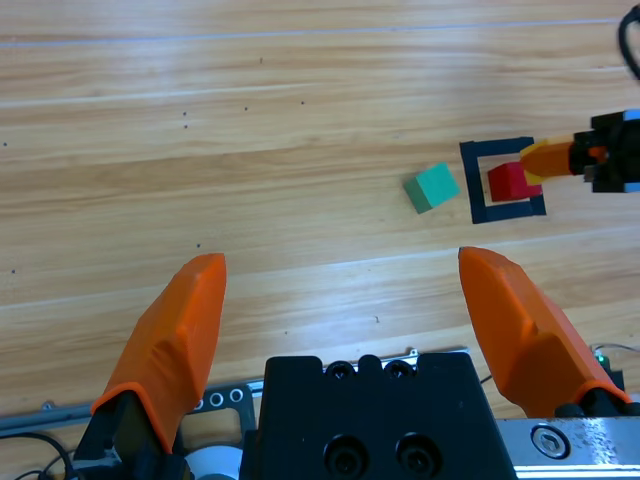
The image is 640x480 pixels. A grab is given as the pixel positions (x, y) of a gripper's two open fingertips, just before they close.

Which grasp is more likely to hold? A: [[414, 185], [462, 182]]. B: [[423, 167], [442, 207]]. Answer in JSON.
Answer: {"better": "B", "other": "finger_hits_object"}

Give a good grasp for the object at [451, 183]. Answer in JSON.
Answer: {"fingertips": [[408, 158], [437, 229]]}

